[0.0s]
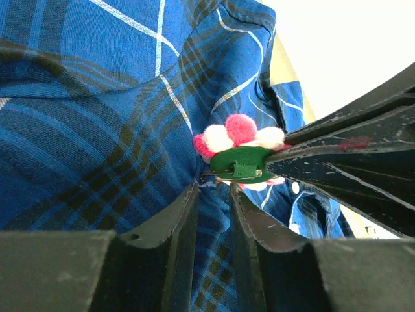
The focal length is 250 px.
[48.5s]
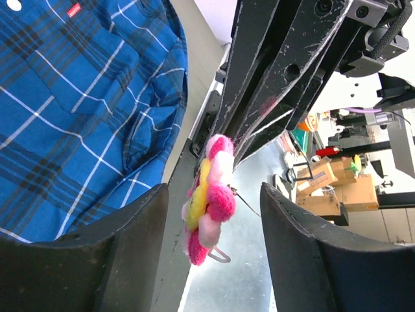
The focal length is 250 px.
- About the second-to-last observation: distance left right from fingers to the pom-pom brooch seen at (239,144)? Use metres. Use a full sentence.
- The horizontal offset in the image from the tool tip to the pom-pom brooch seen at (239,144) is 0.014 metres right.
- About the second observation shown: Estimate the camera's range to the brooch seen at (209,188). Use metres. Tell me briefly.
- The depth of the brooch seen at (209,188) is 0.114 metres.
